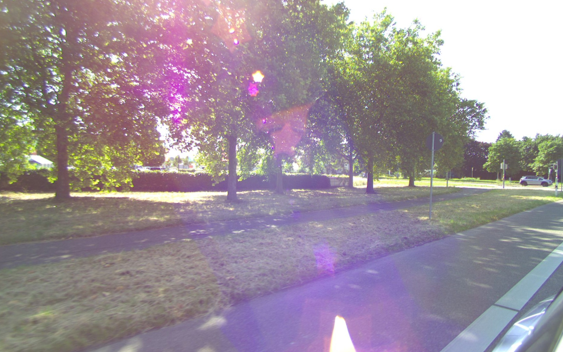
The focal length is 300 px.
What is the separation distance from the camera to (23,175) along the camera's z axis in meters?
23.2

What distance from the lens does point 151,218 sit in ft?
33.1

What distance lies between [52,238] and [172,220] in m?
3.23

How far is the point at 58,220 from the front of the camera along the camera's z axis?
9.36 metres

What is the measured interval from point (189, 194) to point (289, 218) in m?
14.4

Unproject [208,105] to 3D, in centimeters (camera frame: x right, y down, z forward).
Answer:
(-254, -236, 1055)

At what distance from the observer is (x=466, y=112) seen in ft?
118

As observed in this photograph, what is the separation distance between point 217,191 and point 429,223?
71.2ft

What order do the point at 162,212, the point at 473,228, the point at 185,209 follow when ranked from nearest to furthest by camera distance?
the point at 473,228 → the point at 162,212 → the point at 185,209

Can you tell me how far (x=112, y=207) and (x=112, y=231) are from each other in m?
6.33

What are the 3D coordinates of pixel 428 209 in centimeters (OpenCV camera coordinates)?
(618, 136, 1271)

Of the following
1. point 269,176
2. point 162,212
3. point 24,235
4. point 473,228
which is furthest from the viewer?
point 269,176

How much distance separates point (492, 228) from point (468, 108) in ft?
104

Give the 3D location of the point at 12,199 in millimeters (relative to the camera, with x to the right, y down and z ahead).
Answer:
(-13999, 1206, 15764)

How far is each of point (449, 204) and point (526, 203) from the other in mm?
4223

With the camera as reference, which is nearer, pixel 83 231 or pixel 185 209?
pixel 83 231

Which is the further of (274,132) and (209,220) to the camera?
(274,132)

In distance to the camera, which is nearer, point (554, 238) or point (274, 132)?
point (554, 238)

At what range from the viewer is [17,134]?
56.6 ft

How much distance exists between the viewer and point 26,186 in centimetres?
2345

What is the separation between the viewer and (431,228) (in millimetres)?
8158

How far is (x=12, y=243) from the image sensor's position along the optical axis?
21.9 feet

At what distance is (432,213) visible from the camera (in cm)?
1173
